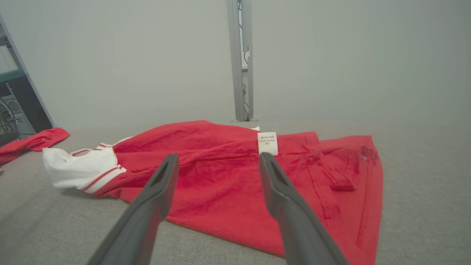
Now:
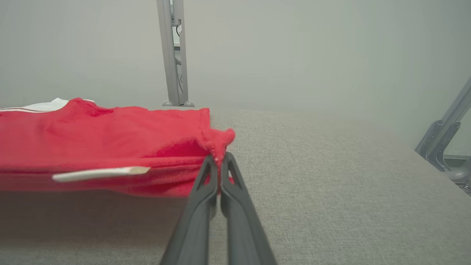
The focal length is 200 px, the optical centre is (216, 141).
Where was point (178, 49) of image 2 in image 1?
[246, 71]
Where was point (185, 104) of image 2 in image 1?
[251, 119]
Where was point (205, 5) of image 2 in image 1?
[271, 31]
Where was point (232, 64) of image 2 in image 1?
[297, 80]
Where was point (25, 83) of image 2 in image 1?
[119, 109]
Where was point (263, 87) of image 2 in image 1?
[329, 100]
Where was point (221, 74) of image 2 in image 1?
[286, 91]
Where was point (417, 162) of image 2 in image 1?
out of view
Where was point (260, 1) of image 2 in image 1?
[324, 21]
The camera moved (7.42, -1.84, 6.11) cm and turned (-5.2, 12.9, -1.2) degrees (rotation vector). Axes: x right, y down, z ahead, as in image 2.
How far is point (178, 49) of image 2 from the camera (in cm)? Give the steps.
Match in image 1: (246, 71)
Lens distortion: small
With the camera's turn undone = (246, 71) rotated by (5.2, -12.9, 1.2) degrees = (203, 51)
Disparity in x = 203 − 178 = 25 px
Pixels from centre = 203 − 216 = -13 px
Depth = (focal length × move right − pixels from centre × move ahead) / disparity = (200 × 7.42 − (-13) × 6.11) / 25 = (1484 − (-79.43)) / 25 = 1563.43 / 25 = 62.5 cm
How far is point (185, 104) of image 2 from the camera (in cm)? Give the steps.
Match in image 1: (251, 119)
Lens distortion: small
With the camera's turn undone = (251, 119) rotated by (5.2, -12.9, 1.2) degrees = (206, 101)
Disparity in x = 206 − 185 = 21 px
Pixels from centre = 206 − 216 = -10 px
Depth = (focal length × move right − pixels from centre × move ahead) / disparity = (200 × 7.42 − (-10) × 6.11) / 21 = (1484 − (-61.1)) / 21 = 1545.1 / 21 = 73.6 cm
